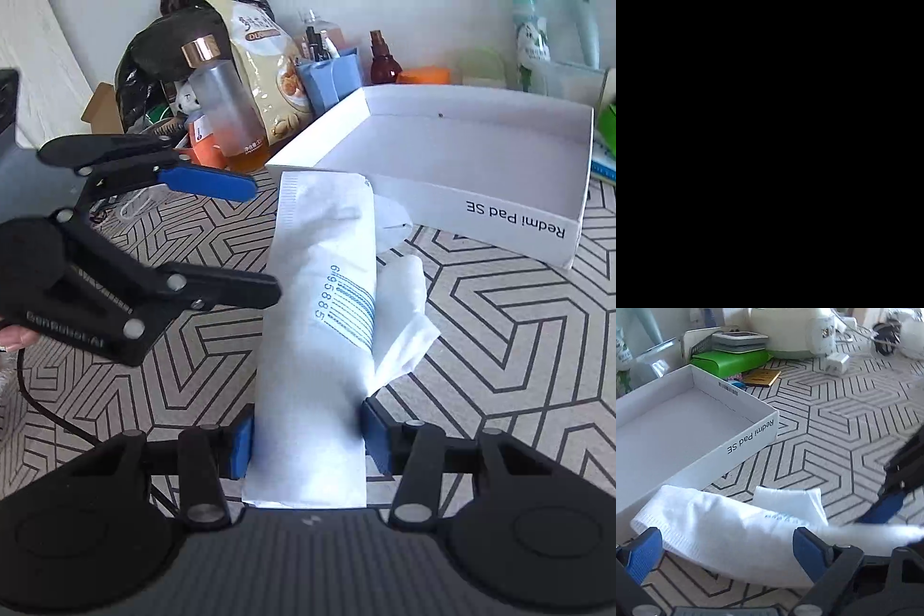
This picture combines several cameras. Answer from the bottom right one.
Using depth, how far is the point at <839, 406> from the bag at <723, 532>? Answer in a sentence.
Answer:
The point at <839, 406> and the bag at <723, 532> sit about 0.267 m from each other.
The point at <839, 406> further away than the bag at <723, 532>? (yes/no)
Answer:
Yes
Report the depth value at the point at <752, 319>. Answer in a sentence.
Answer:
Looking through the camera, the point at <752, 319> is about 0.486 m away.
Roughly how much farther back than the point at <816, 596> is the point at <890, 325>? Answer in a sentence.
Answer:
Relative to the camera, the point at <890, 325> is deeper than the point at <816, 596> by 0.458 m.
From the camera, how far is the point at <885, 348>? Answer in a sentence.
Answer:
From the lens, the point at <885, 348> is about 0.517 m away.
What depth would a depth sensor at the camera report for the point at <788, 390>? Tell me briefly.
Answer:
The point at <788, 390> sits 0.421 m from the camera.
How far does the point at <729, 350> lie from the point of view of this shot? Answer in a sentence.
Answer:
Looking through the camera, the point at <729, 350> is about 0.425 m away.
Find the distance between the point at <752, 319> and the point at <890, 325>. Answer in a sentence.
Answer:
The point at <752, 319> and the point at <890, 325> sit about 0.311 m from each other.
